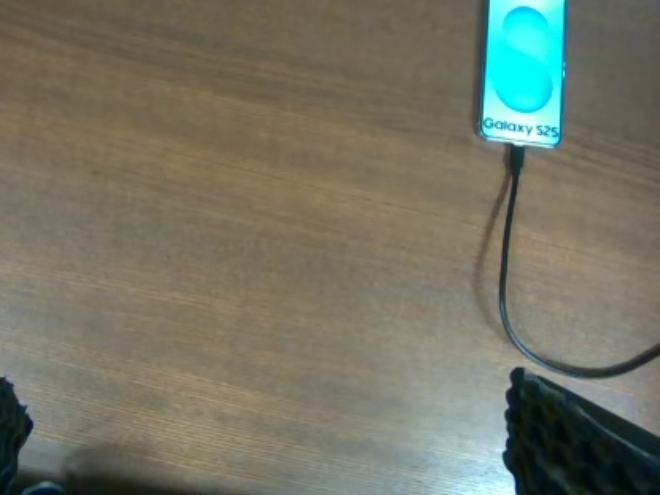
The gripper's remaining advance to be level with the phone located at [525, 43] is 39 cm.
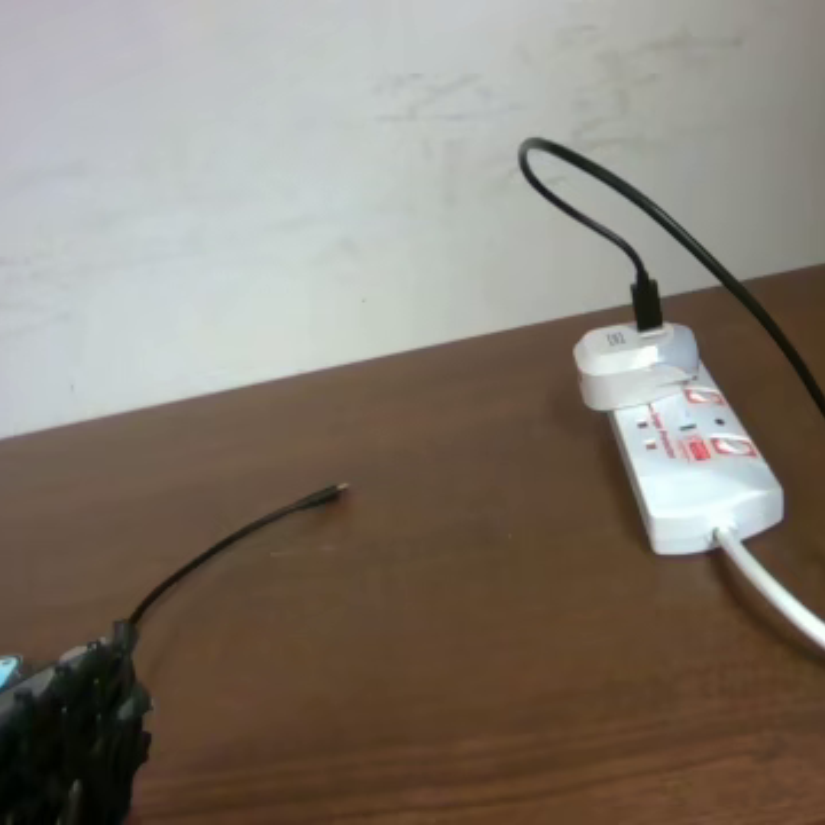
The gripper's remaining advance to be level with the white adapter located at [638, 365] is 32 cm.
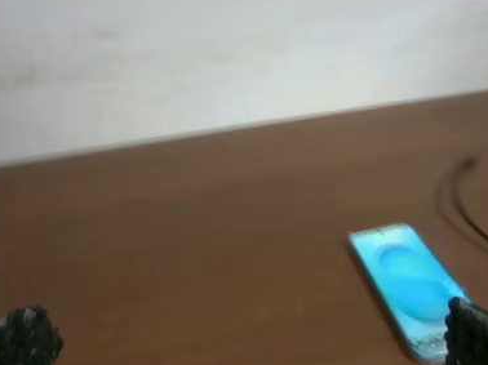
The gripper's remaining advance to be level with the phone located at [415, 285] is 22 cm.
